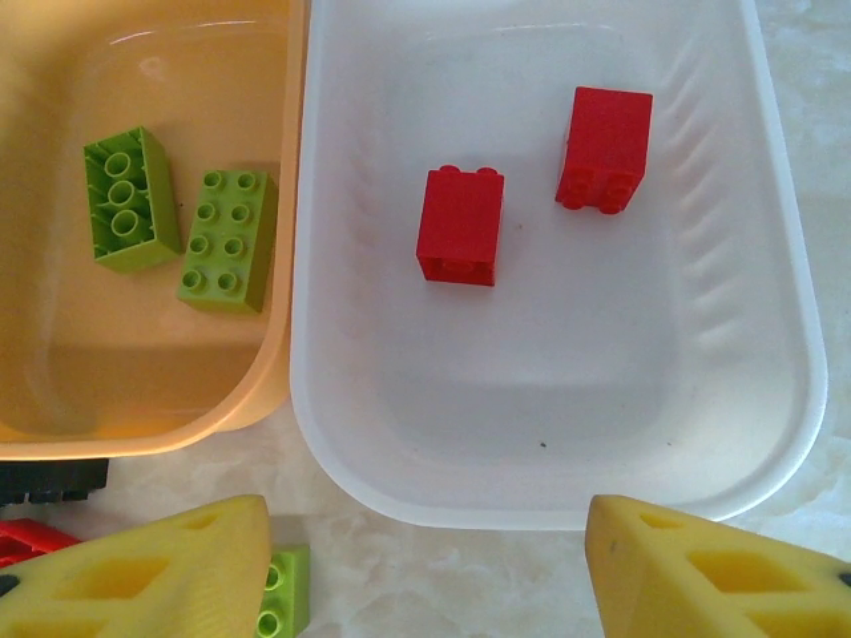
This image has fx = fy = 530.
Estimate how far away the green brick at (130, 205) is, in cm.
25.9
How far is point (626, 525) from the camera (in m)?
0.078
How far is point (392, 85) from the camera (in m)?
0.267
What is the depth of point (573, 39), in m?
0.258
